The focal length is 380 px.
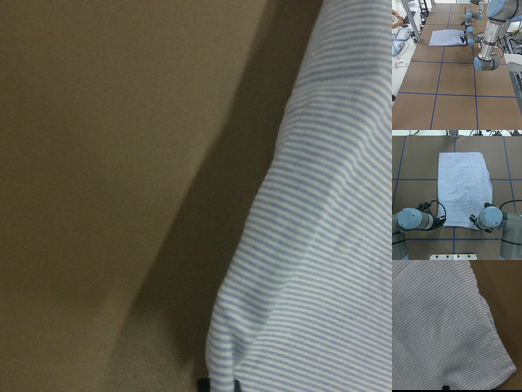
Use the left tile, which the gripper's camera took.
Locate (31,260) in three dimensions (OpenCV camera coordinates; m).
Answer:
(-0.063, 0.024, 0.144)

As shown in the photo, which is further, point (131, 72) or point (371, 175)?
point (371, 175)

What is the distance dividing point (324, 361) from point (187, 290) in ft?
0.26

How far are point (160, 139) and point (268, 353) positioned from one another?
0.347 ft

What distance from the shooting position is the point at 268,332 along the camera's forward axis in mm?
169

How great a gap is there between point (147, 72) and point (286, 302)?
115 millimetres

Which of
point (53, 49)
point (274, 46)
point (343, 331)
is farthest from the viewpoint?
point (343, 331)

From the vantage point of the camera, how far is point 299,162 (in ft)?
0.51

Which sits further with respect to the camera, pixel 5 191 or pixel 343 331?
pixel 343 331

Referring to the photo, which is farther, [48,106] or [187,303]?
[187,303]

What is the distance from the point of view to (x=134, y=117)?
5.91 inches

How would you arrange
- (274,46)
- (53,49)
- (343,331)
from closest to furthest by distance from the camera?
(53,49), (274,46), (343,331)

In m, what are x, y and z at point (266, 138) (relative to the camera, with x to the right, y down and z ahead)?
(0.031, -0.025, 0.167)

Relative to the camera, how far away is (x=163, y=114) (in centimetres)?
15.3

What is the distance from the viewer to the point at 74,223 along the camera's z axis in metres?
0.15

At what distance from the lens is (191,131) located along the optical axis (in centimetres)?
15.8

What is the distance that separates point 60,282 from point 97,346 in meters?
0.03

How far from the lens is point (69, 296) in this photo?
15.0cm

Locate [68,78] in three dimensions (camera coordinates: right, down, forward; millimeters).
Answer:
(-48, -44, 142)

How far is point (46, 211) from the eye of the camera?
0.14m

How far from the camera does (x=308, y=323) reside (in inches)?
7.15

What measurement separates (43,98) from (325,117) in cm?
11.0

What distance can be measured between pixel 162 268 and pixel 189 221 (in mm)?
23
